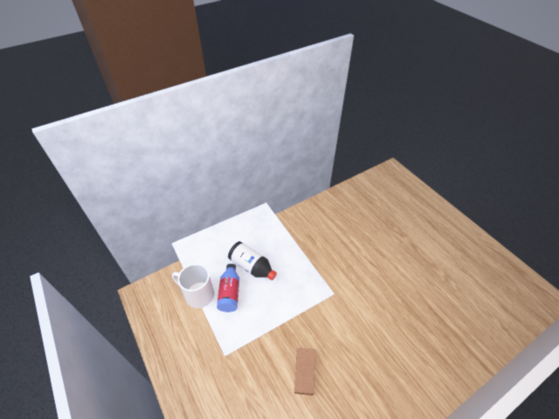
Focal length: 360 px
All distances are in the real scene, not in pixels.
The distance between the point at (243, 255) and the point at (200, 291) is 0.173 m.
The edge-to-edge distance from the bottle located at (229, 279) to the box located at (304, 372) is 0.197 m.
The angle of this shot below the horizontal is 50°.
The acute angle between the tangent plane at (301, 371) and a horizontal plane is 0°.
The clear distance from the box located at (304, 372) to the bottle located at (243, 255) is 0.206 m.
